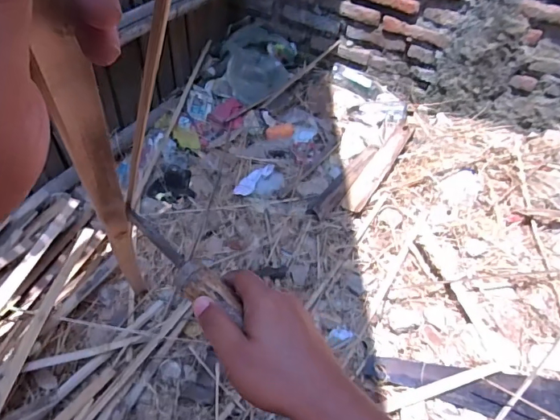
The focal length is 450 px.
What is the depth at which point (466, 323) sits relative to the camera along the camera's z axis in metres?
0.919

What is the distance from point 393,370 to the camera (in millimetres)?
839

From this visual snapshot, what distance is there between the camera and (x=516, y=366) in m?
0.863

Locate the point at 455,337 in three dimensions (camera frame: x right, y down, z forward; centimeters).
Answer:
(35.0, 25.4, 90.0)

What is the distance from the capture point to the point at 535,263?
1023 mm

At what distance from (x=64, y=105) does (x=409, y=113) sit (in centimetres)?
132.2

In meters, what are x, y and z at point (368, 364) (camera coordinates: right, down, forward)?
(0.163, 0.285, 0.831)

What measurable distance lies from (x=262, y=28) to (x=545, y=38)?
32.35 inches

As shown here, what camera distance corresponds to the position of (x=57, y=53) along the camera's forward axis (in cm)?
18.0

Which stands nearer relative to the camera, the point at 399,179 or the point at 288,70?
the point at 399,179

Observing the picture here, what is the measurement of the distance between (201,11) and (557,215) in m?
1.144

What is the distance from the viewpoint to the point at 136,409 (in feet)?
2.570

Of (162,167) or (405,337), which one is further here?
(162,167)

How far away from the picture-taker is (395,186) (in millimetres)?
1179

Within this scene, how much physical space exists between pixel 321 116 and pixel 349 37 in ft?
0.960

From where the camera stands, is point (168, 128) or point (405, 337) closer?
point (405, 337)

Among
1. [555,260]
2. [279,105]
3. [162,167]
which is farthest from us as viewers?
[279,105]

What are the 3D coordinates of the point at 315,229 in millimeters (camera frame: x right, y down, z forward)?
(82, 47, 1065)

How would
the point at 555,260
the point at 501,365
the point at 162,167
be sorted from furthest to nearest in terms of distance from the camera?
the point at 162,167, the point at 555,260, the point at 501,365

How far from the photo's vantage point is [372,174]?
1.188m

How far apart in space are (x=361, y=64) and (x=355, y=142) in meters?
0.329

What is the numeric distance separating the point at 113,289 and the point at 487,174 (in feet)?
3.220

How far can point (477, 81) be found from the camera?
1342 millimetres
